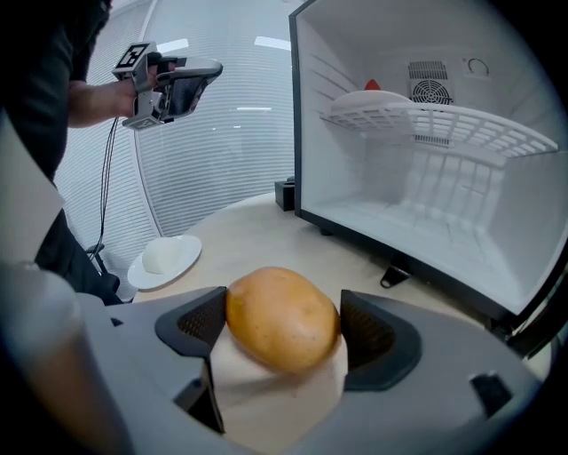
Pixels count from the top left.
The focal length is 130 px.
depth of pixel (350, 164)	11 inches
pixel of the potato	(279, 311)
